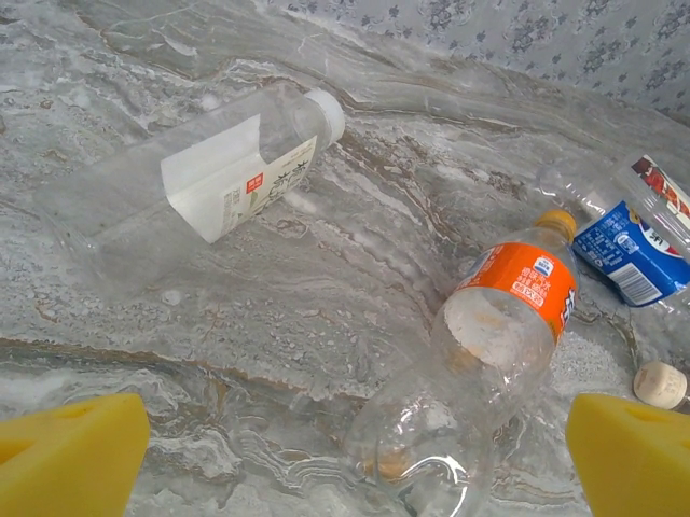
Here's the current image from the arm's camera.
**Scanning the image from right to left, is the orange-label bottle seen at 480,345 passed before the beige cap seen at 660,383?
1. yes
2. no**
2.

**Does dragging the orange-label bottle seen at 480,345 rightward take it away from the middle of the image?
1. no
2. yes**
2.

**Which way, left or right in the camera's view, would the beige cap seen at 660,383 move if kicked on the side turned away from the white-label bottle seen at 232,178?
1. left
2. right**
1.

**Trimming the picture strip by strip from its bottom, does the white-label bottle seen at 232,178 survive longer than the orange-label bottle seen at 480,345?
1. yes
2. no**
1.

